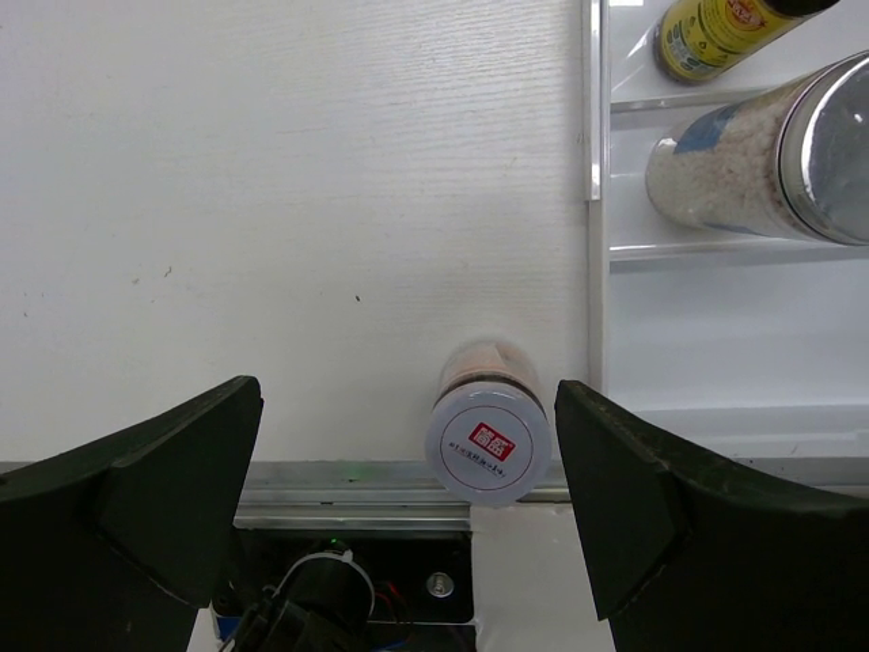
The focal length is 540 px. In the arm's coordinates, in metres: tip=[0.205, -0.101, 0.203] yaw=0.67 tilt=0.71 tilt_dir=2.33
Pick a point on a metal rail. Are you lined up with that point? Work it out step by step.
Metal rail: at (341, 478)
Spot straight below the gripper: (441, 302)
Error right in the image ≈ -0.072 m
Error up in the image ≈ -0.129 m
Image right, in the arm's axes = (cos(yaw), sin(yaw)) = (cos(0.67), sin(0.67)) = (0.784, 0.621)
Image up, in the arm's axes = (-sin(yaw), cos(yaw)) = (-0.621, 0.784)
Move = error right * image right + error up * image up = -0.072 * (0.784, 0.621) + (-0.129) * (-0.621, 0.784) = (0.024, -0.146) m
Goal = tip + move = (0.205, -0.101) + (0.024, -0.146) = (0.229, -0.247) m
Length of the move = sqrt(0.024^2 + (-0.146)^2) = 0.148 m
Lined up (within 0.02 m)? 0.148 >= 0.02, so no
